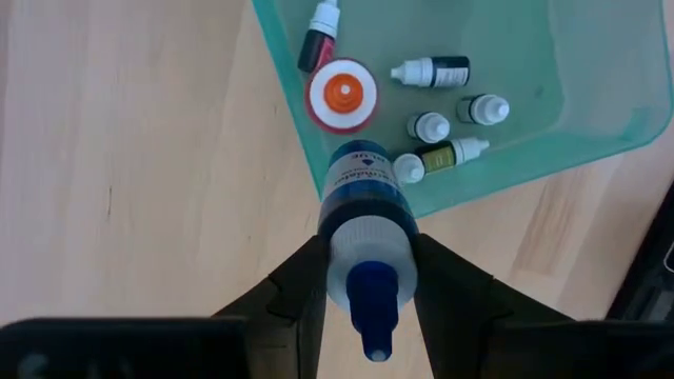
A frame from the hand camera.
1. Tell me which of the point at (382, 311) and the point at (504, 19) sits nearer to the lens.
point at (382, 311)
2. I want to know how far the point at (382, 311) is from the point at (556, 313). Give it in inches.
1.4
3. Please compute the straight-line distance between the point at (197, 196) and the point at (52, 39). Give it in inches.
5.3
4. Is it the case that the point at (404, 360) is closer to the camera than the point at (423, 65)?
nope
